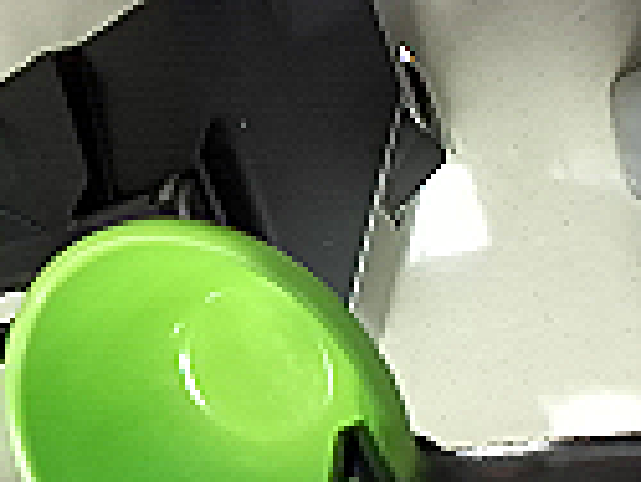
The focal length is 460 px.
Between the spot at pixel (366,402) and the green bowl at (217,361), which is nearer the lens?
the spot at pixel (366,402)
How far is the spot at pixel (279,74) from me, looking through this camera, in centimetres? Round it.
50 centimetres
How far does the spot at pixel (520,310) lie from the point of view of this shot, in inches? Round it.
31 inches
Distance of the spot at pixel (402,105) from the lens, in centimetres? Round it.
46 centimetres
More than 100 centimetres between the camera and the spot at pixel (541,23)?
nope
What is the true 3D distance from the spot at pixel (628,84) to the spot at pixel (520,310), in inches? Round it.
14 inches
